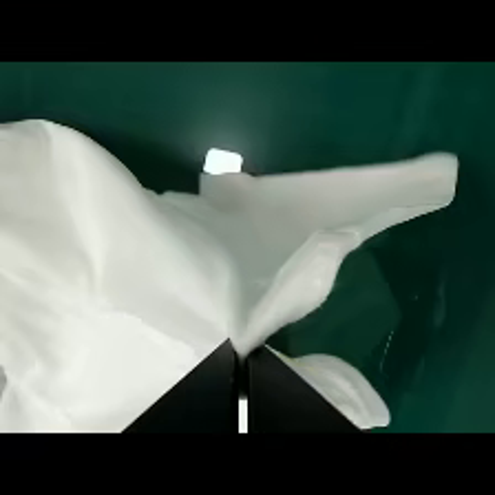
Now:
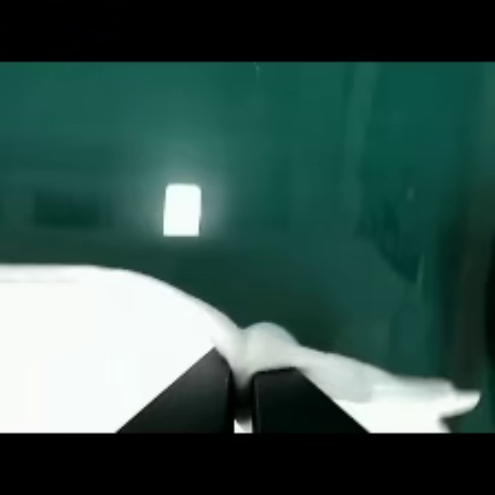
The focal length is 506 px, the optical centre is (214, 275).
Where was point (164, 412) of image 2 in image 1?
on the gripper
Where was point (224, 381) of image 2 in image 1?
on the gripper
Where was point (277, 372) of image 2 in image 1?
on the gripper
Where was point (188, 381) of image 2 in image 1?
on the gripper
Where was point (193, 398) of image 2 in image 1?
on the gripper
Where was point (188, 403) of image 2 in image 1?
on the gripper
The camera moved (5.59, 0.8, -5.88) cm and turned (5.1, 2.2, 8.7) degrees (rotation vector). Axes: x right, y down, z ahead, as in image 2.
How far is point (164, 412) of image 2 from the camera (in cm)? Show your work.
In image 1: it moves with the camera, so can't triangulate
Depth ≈ 11.2 cm
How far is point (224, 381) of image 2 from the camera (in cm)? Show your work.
In image 1: it moves with the camera, so can't triangulate
Depth ≈ 13.1 cm
